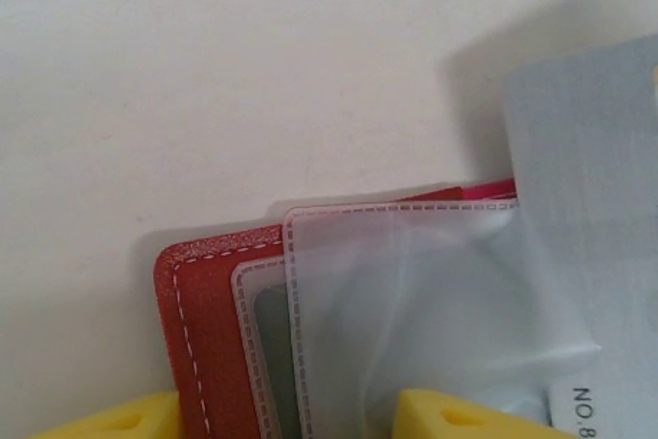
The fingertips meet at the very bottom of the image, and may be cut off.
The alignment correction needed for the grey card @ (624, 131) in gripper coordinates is 5.2 cm right and 4.5 cm up.
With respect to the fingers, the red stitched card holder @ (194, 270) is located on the left.
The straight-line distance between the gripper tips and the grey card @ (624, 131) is 7.0 cm.
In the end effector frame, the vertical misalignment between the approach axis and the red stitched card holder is 2.4 cm up.
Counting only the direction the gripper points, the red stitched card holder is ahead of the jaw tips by 0.7 cm.
